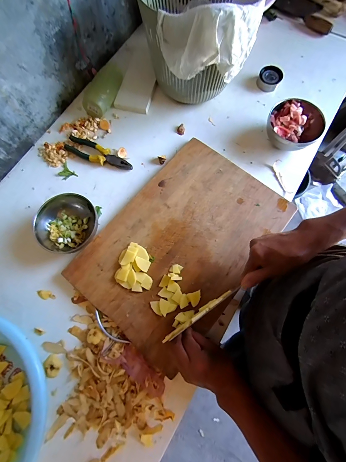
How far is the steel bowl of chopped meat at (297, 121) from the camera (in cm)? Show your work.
Edge pixels: (266, 124), (325, 124)
True span across the line of sight ≈ 15.6 cm
Span in pixels = 325 − 266 = 59 px
Focal length ≈ 230 px
Depth = focal length × true span / span in pixels = 230 × 15.6 / 59 = 60.8 cm
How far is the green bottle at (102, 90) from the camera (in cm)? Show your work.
Edge pixels: (115, 64), (89, 115)
True span across the line of sight ≈ 16.1 cm
Span in pixels = √((115 − 89)² + (115 − 64)²) = 57 px
Depth = focal length × true span / span in pixels = 230 × 16.1 / 57 = 65.0 cm
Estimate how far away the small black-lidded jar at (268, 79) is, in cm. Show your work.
Edge pixels: (269, 65), (269, 92)
True span across the line of sight ≈ 8.1 cm
Span in pixels = 92 − 65 = 27 px
Depth = focal length × true span / span in pixels = 230 × 8.1 / 27 = 69.0 cm
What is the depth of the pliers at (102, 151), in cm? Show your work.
Edge pixels: (70, 140), (132, 166)
True span across the line of sight ≈ 18.5 cm
Span in pixels = √((132 − 70)² + (166 − 140)²) = 67 px
Depth = focal length × true span / span in pixels = 230 × 18.5 / 67 = 63.5 cm
